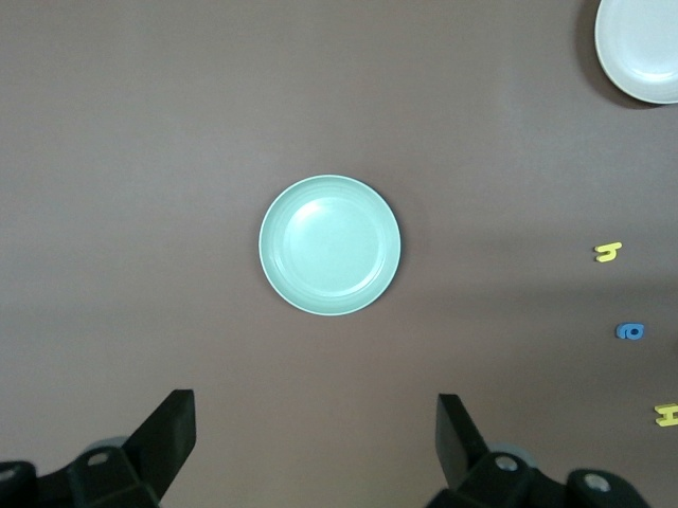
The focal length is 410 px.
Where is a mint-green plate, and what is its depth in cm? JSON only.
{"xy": [328, 235], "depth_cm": 59.8}
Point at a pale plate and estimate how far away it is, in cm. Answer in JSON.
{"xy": [637, 31], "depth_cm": 54.0}
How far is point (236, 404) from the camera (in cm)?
64.7
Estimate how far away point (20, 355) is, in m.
0.649
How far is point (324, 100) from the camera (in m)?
0.576
